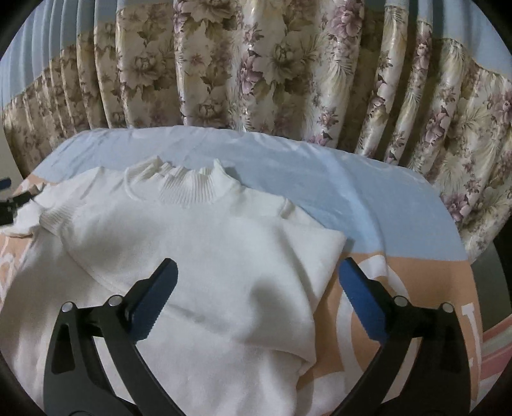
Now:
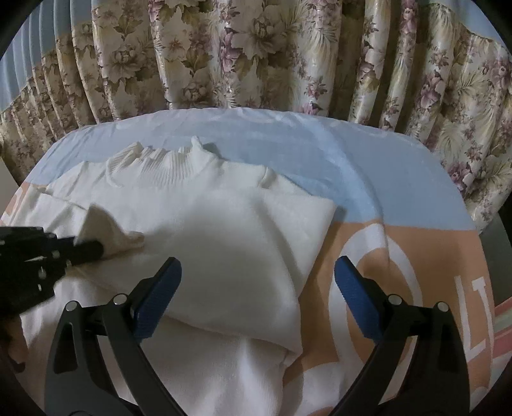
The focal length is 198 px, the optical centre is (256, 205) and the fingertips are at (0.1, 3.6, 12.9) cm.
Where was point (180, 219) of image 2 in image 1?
[202, 239]
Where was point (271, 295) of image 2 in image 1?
[291, 313]
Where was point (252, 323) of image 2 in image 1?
[273, 336]
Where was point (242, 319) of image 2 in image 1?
[266, 333]
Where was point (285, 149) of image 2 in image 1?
[300, 180]
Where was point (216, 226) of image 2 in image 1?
[239, 249]
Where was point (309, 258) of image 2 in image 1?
[322, 283]
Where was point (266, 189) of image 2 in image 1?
[285, 219]
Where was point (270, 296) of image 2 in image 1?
[290, 313]
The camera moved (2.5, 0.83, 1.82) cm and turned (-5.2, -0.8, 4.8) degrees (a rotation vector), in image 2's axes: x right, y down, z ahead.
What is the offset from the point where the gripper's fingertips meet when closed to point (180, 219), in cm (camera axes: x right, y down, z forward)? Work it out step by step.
Same point in image 1: (202, 239)
Lens distortion: too large to triangulate
Depth by eye ≈ 17.8 cm
Right of the camera ≈ -7.2 cm
Down from the camera ≈ 1.4 cm
From the fingertips = (right, down, depth) - fingertips = (-7.2, 1.4, 17.8) - (0.1, 3.6, 12.9) = (-7.3, -2.2, 4.9) cm
Would the fingertips close on that exact spot? no
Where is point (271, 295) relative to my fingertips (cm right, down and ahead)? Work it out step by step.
Same point in image 1: (291, 313)
Lens distortion: too large to triangulate
Depth by eye ≈ 12.3 cm
Right of the camera ≈ 1.0 cm
Down from the camera ≈ 6.1 cm
From the fingertips = (right, down, depth) - fingertips = (1.0, 6.1, 12.3) - (0.1, 3.6, 12.9) = (0.9, 2.5, -0.6) cm
Would the fingertips close on that exact spot? no
